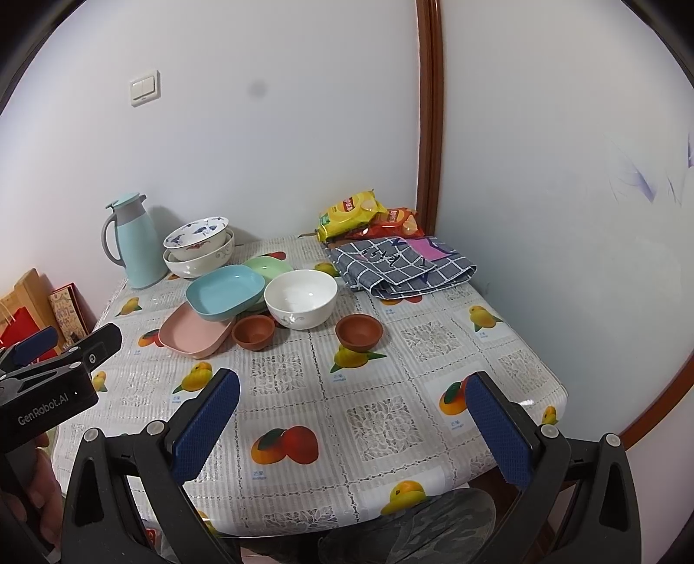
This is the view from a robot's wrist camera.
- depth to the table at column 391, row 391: 34.2 centimeters
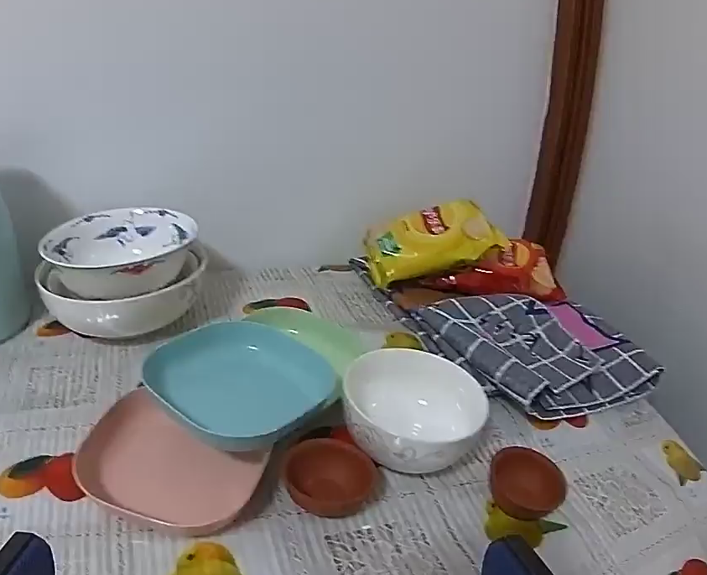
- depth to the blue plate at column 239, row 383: 42.6 centimeters
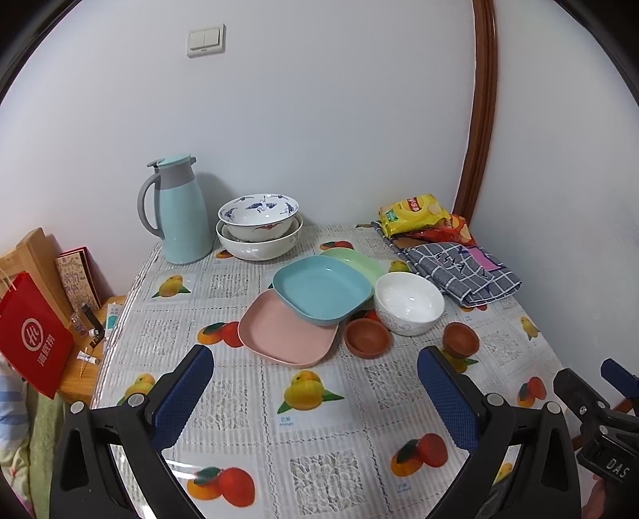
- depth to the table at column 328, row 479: 21.0 centimeters
